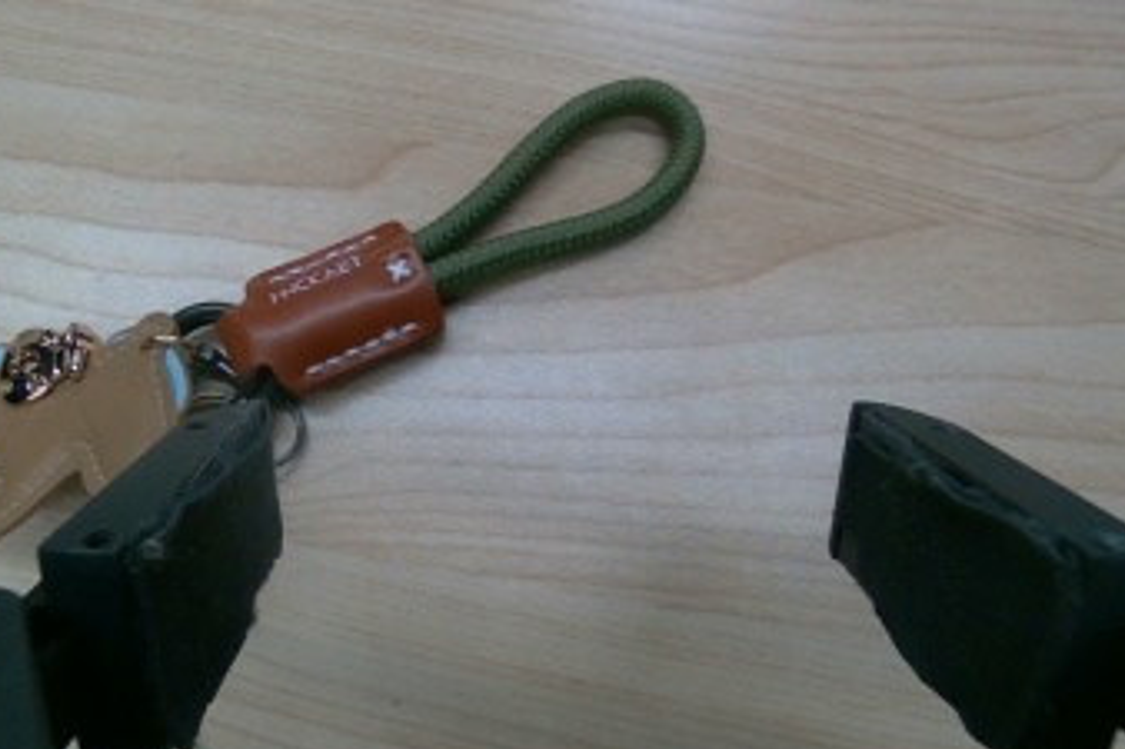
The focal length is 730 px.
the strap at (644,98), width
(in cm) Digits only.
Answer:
2.7
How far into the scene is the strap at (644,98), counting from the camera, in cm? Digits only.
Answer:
14.8
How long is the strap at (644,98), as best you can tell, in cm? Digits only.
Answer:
6.3
